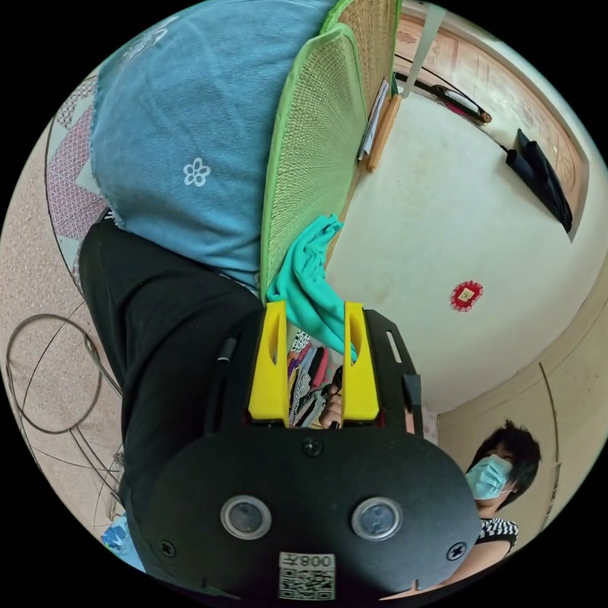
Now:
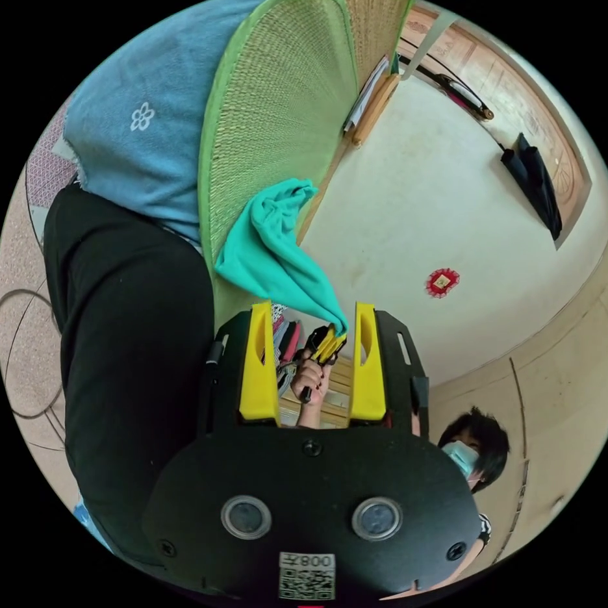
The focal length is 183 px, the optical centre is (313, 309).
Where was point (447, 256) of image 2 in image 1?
[468, 268]
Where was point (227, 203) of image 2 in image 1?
[278, 252]
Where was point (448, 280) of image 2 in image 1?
[472, 293]
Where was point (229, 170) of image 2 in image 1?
[281, 224]
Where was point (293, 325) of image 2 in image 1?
[321, 351]
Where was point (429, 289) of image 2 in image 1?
[454, 304]
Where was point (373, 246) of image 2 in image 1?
[396, 267]
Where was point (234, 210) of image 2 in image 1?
[282, 256]
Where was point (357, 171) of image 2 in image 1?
[373, 196]
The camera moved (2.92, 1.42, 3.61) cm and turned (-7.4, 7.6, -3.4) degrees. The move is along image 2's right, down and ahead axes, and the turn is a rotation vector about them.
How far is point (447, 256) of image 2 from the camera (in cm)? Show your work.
Match in image 1: (468, 268)
Lens distortion: too large to triangulate
Estimated depth: about 108.1 cm
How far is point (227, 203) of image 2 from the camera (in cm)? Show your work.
Match in image 1: (278, 252)
Lens distortion: too large to triangulate
Estimated depth: about 17.5 cm
